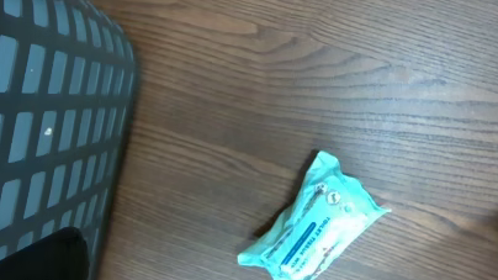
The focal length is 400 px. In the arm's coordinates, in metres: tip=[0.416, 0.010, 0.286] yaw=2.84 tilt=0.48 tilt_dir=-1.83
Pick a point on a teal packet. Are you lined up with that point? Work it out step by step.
Teal packet: at (333, 211)
Spot straight below the gripper: (298, 150)
Gap right in the picture ~ 0.032 m
Gap up in the picture ~ -0.051 m
Picture right, in the arm's axes = (cos(yaw), sin(yaw)) = (cos(2.84), sin(2.84)) = (-0.955, 0.297)
Picture up, in the arm's axes = (-sin(yaw), cos(yaw)) = (-0.297, -0.955)
Move = gap right * picture right + gap up * picture up = 0.032 * (-0.955, 0.297) + (-0.051) * (-0.297, -0.955) = (-0.015, 0.058) m
Target = tip + move = (0.416, 0.010) + (-0.015, 0.058) = (0.401, 0.068) m
Distance to move = sqrt((-0.015)**2 + 0.058**2) = 0.060 m
Lined up (within 0.02 m)? 0.060 >= 0.02, so no
